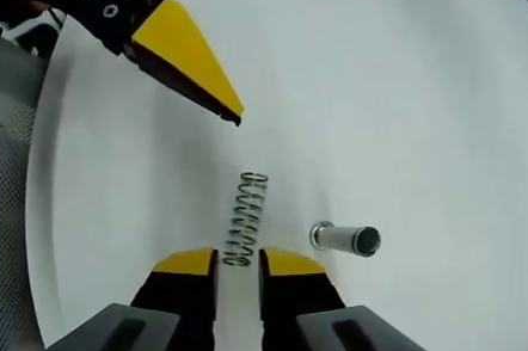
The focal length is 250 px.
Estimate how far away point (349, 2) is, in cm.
18.4
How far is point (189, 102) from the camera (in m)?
0.158
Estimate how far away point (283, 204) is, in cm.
13.4
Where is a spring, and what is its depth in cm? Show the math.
Location: (252, 189)
Edges: (236, 265), (255, 173)
Apparent span = √((255 − 236)² + (265 − 173)²) = 94 px
Actual span ≈ 5.2 cm
Depth = focal length × actual span ÷ apparent span = 250 × 5.2 ÷ 94 = 13.8 cm
